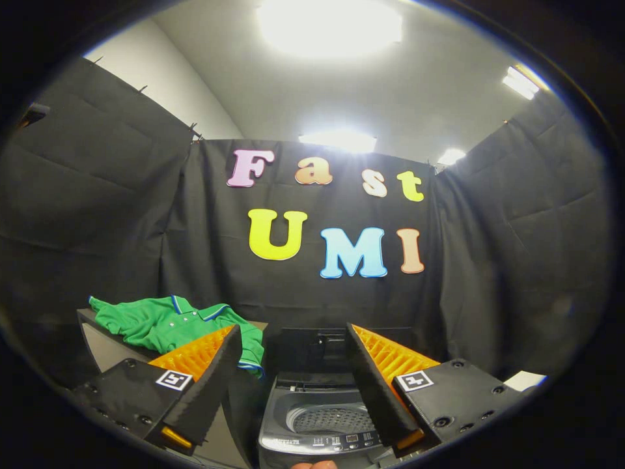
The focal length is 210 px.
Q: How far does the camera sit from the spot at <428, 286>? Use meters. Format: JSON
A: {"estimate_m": 1.11}
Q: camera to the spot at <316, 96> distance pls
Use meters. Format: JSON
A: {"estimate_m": 2.03}
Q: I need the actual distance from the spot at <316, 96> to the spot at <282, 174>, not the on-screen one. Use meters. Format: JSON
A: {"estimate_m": 1.64}
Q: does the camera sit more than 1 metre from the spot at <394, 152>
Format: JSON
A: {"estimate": true}
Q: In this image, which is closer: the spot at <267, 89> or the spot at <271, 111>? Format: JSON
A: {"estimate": "spot at <267, 89>"}
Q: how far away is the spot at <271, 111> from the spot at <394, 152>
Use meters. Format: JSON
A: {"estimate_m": 1.98}
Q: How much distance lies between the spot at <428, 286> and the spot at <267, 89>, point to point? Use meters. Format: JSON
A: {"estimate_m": 2.70}
